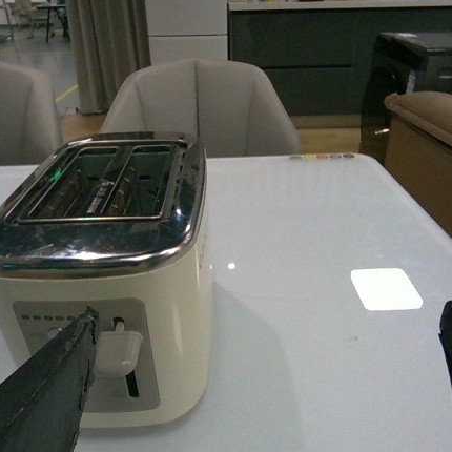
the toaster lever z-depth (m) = 0.249
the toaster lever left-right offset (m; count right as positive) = -0.068
